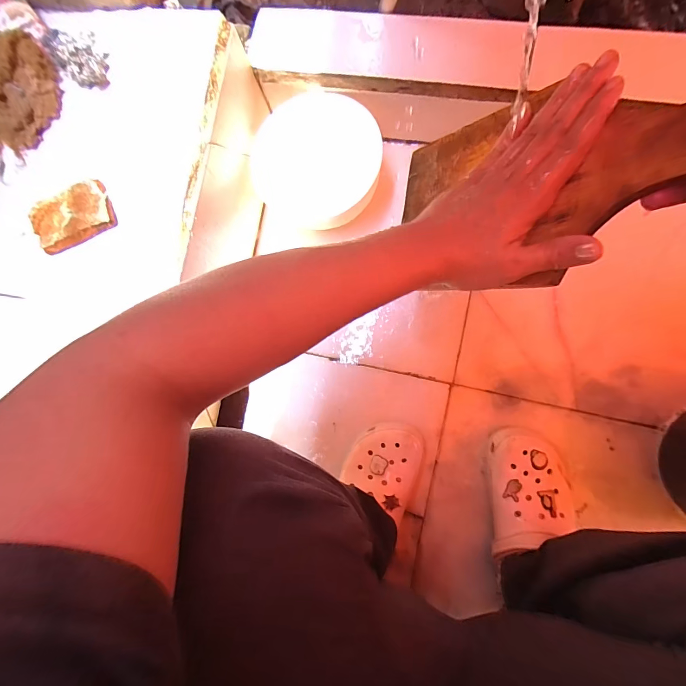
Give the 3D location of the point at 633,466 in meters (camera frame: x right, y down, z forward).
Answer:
(0.417, 0.177, 0.515)

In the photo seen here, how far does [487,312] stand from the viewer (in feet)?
1.854

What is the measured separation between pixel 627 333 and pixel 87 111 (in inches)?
31.84

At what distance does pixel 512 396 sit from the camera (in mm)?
554

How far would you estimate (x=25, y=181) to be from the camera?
467mm

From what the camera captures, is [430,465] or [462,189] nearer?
[462,189]

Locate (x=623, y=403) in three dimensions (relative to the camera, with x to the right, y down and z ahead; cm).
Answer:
(40.8, 8.8, 52.3)

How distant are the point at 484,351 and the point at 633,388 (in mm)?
211

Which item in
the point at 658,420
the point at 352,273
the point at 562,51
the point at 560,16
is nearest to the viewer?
the point at 352,273

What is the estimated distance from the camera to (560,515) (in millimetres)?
478

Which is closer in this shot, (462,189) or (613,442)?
(462,189)

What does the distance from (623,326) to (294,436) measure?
0.531 metres

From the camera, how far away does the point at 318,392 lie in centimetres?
60.1

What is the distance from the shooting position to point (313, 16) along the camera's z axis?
1.709 ft

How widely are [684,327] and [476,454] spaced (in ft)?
1.142

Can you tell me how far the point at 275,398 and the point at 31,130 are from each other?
0.474 metres

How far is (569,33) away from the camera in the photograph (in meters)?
0.460

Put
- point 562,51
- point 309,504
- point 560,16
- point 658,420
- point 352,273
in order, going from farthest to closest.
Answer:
point 560,16 → point 658,420 → point 562,51 → point 352,273 → point 309,504

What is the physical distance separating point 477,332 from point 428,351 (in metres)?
0.082

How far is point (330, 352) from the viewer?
0.604 meters

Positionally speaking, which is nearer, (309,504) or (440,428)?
(309,504)

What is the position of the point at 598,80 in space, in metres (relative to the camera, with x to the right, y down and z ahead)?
(0.176, -0.181, 0.248)

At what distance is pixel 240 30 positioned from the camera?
531 millimetres
